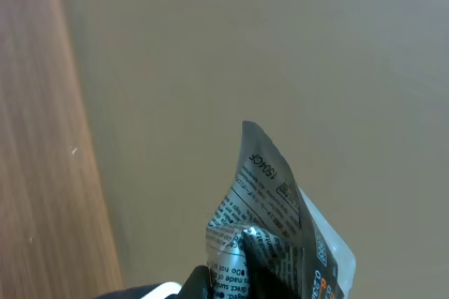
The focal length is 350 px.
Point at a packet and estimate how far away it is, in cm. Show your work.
Pixel: (270, 230)
Edges: (206, 235), (336, 234)
Size in pixels = sqrt((336 - 206)**2 + (235 - 234)**2) = 130 px
Real size ~ 3.6 cm
Distance from the camera = focal length * real size / size in pixels = 350 * 3.6 / 130 = 9.7 cm
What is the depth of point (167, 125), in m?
0.36
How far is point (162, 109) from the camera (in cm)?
35.8
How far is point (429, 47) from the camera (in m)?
0.31
